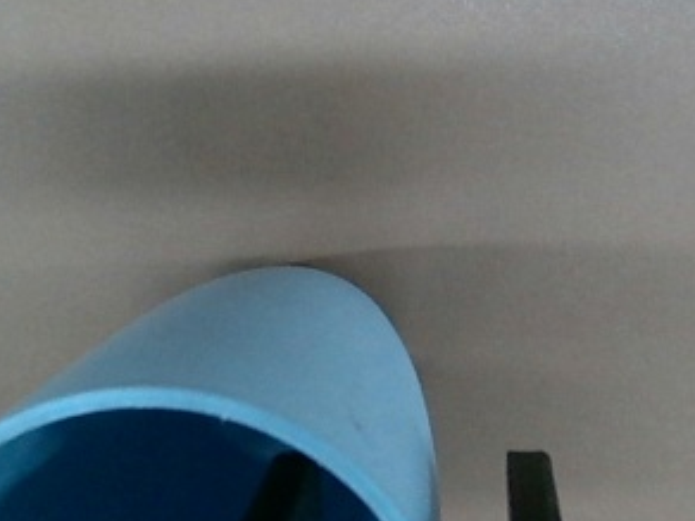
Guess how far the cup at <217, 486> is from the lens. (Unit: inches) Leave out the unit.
9.0

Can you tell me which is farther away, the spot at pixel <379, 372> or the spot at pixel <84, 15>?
spot at pixel <84, 15>

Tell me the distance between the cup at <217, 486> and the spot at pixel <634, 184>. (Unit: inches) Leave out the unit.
4.7

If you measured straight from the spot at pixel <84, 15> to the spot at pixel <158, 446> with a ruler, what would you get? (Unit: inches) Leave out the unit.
3.9

